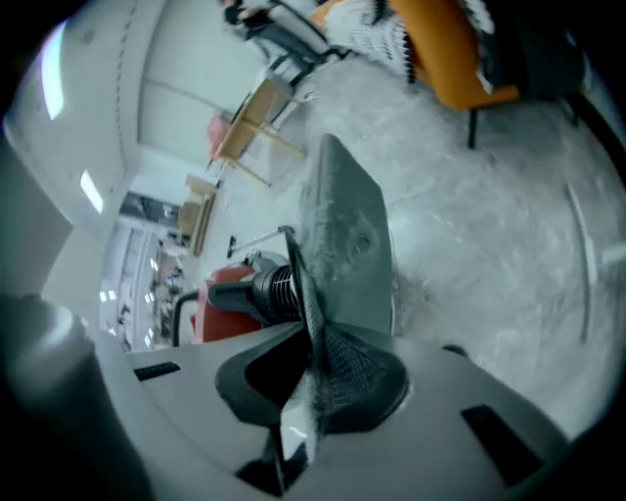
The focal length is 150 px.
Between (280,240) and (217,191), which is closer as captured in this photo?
(280,240)

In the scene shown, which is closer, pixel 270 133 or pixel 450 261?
pixel 450 261

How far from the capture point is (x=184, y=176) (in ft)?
10.369

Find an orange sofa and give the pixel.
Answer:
[445, 59]

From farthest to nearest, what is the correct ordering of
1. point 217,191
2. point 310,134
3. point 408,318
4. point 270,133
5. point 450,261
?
point 217,191
point 310,134
point 270,133
point 408,318
point 450,261

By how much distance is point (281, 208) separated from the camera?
0.914m

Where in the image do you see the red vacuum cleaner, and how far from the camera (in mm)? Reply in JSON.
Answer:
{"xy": [224, 311], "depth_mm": 133}

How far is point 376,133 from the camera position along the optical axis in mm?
520

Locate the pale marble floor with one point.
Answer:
(489, 255)

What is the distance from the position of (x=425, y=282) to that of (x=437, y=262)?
0.063 meters

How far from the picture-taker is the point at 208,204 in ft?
12.124

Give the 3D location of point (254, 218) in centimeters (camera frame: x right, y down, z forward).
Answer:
(-48.8, -27.7, 118.3)

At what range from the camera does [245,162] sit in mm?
2011

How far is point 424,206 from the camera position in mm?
375

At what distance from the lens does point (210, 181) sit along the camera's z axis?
11.564 feet

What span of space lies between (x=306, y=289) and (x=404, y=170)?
550 mm

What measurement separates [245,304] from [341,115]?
3.452 feet

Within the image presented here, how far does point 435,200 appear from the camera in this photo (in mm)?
352

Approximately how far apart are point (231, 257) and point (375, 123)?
1.576 meters

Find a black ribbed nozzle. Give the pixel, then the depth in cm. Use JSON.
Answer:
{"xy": [274, 287], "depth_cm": 12.4}

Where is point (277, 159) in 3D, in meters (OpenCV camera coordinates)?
(-0.310, -0.801, 1.154)
